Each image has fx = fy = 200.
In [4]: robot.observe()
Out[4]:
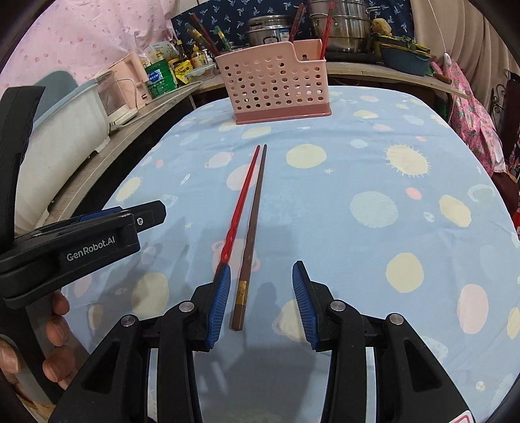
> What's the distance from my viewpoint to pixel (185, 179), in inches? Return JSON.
{"result_in": 10.9}
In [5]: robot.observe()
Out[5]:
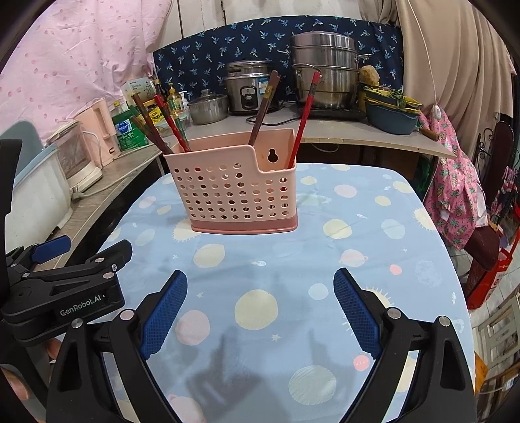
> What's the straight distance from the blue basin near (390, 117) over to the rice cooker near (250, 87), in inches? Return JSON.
{"result_in": 22.2}
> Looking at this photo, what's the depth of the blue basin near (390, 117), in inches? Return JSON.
{"result_in": 21.0}
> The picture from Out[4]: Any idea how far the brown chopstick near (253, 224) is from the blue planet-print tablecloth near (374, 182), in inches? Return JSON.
{"result_in": 5.4}
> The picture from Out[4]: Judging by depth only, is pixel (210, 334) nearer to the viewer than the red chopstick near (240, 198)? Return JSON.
{"result": true}
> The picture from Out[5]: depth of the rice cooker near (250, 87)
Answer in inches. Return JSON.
{"result_in": 28.1}
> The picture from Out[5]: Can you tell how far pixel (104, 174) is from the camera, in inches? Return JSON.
{"result_in": 19.6}
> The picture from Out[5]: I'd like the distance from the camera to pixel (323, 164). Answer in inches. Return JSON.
{"result_in": 18.6}
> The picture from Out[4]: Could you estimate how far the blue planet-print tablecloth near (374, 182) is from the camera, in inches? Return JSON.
{"result_in": 7.6}
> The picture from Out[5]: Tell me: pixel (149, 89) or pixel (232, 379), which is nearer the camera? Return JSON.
{"result": "pixel (232, 379)"}
